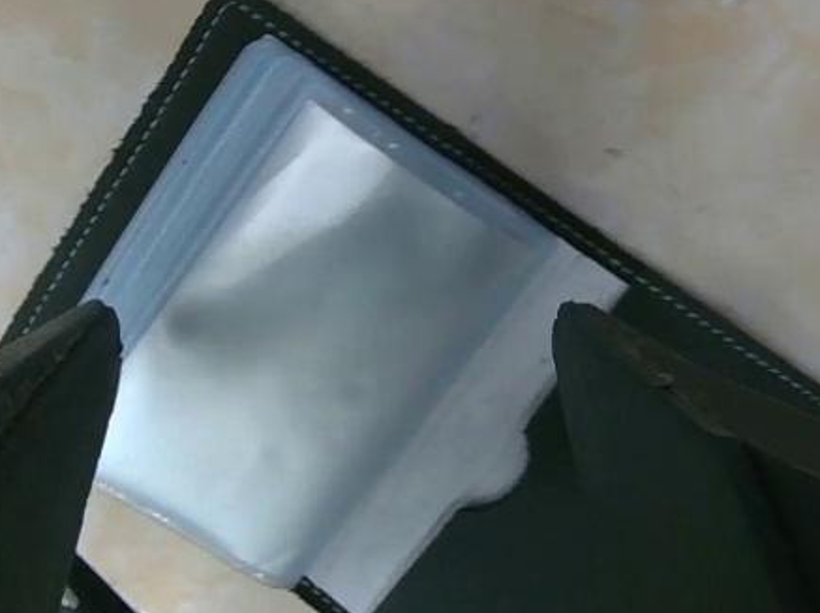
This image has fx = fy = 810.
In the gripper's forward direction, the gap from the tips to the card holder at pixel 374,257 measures 0.015 m.
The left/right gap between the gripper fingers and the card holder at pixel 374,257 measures 0.006 m to the right.
